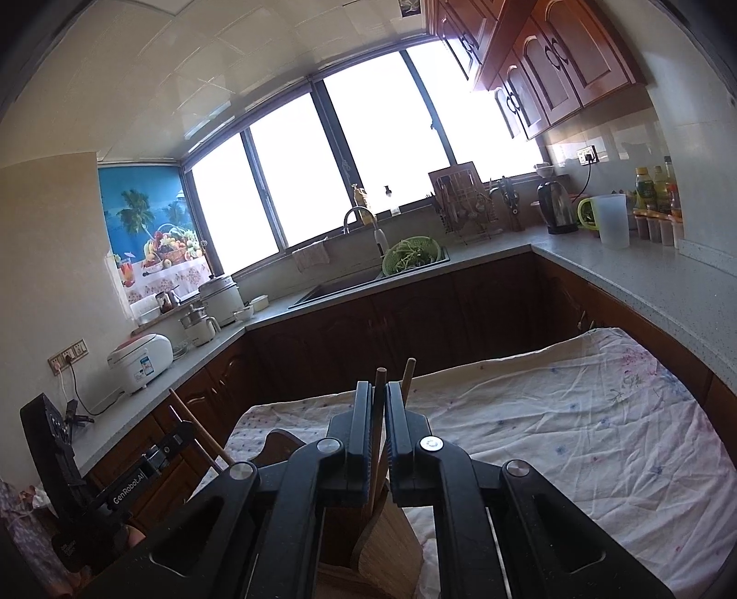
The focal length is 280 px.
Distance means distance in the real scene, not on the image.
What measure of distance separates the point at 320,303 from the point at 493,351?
80.5cm

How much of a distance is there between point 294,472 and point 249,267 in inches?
85.44

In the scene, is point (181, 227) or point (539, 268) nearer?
point (539, 268)

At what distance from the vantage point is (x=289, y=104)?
159.1cm

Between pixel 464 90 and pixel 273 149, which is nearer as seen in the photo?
pixel 464 90

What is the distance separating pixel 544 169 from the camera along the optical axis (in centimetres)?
132.2

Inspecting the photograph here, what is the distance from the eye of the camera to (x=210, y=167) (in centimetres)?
184.3

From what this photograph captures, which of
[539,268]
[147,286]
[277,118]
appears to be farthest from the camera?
[277,118]

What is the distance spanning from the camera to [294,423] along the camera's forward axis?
50.6cm

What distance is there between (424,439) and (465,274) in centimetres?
108.9

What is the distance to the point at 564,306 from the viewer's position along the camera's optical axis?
0.80 m

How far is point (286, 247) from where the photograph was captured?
78.09 inches

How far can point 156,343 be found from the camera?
1.03 meters

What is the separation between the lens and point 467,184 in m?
1.29

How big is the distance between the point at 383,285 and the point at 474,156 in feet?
3.67

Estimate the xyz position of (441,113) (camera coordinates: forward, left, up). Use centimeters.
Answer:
(145.5, -43.2, 130.7)

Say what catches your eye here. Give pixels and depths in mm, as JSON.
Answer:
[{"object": "wooden holder", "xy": [392, 544], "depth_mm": 149}]

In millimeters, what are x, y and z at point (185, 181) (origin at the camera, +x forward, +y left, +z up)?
(1849, 1631, 1165)
